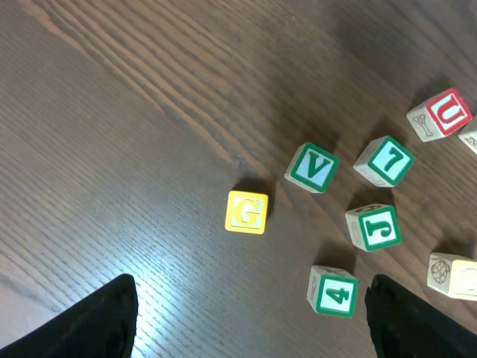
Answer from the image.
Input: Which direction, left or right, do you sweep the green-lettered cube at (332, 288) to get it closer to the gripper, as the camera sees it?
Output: left
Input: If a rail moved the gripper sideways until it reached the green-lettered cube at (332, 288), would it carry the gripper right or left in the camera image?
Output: right
